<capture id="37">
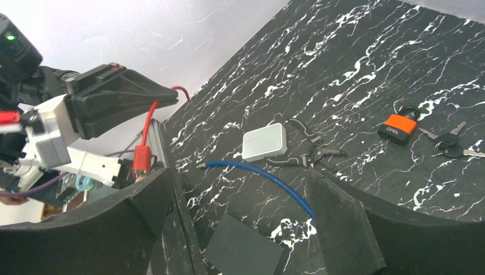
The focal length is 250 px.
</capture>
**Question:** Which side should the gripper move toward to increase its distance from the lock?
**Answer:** left

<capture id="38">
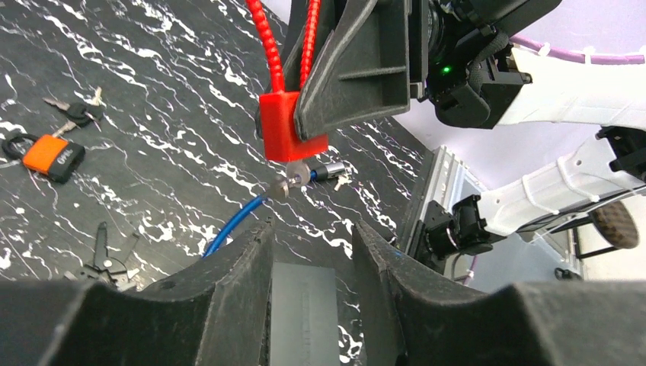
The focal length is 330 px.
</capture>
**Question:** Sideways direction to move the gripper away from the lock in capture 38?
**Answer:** right

